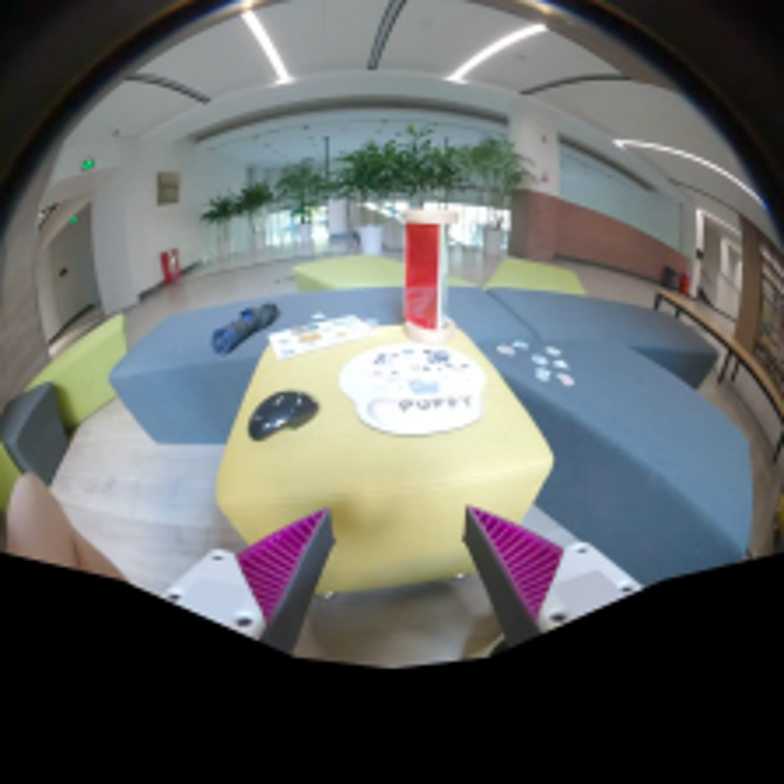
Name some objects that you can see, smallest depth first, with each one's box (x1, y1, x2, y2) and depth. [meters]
1. yellow ottoman: [217, 326, 553, 592], 0.324 m
2. black computer mouse: [248, 392, 318, 441], 0.373 m
3. white round puppy board: [340, 343, 486, 434], 0.452 m
4. red and white cylinder: [402, 210, 458, 343], 0.522 m
5. blue upholstered bench: [108, 287, 402, 444], 0.726 m
6. dark blue folded umbrella: [214, 304, 280, 354], 0.744 m
7. green potted plant: [332, 140, 399, 256], 3.161 m
8. green potted plant: [466, 136, 536, 256], 3.254 m
9. green potted plant: [399, 126, 466, 206], 3.280 m
10. red fire extinguisher: [161, 248, 182, 284], 3.757 m
11. green potted plant: [203, 192, 238, 259], 4.743 m
12. green potted plant: [238, 182, 276, 248], 4.782 m
13. green potted plant: [276, 161, 329, 242], 4.852 m

